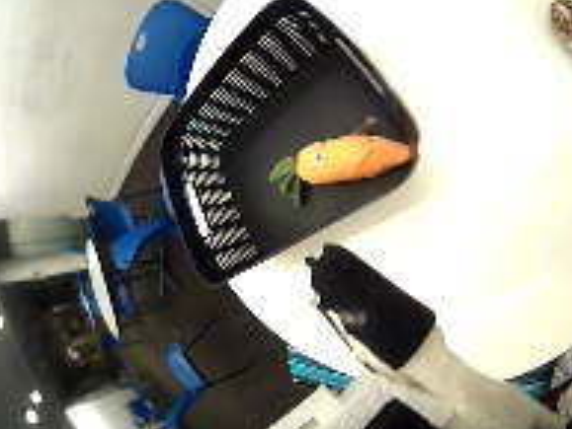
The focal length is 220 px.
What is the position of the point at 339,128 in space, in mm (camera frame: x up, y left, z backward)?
(132, -81, -321)

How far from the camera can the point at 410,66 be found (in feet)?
0.810

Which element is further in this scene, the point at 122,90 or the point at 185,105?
the point at 122,90

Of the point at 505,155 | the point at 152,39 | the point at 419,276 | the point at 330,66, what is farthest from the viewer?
the point at 152,39

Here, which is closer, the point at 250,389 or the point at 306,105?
the point at 306,105

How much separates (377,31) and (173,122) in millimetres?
375

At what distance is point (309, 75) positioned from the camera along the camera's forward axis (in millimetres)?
339

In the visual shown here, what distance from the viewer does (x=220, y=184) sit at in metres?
0.455

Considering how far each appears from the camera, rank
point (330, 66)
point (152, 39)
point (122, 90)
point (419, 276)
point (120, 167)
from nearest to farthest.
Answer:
point (419, 276) < point (330, 66) < point (152, 39) < point (122, 90) < point (120, 167)

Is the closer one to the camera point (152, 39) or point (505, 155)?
point (505, 155)

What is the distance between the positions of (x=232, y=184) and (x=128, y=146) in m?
2.893

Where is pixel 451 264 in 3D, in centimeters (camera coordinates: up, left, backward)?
(-7.3, -22.0, -25.0)

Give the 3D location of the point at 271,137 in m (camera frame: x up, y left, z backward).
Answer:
(0.142, 0.029, -0.399)

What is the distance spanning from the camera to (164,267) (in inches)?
92.94

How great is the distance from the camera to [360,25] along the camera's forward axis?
277 millimetres

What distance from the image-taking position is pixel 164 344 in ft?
9.243

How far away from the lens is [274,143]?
0.396 m

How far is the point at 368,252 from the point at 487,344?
0.238m

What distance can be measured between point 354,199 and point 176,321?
112.92 inches

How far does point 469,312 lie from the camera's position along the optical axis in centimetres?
23.7

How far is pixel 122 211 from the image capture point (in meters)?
1.658

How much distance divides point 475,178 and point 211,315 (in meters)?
2.215

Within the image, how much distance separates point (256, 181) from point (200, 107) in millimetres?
170
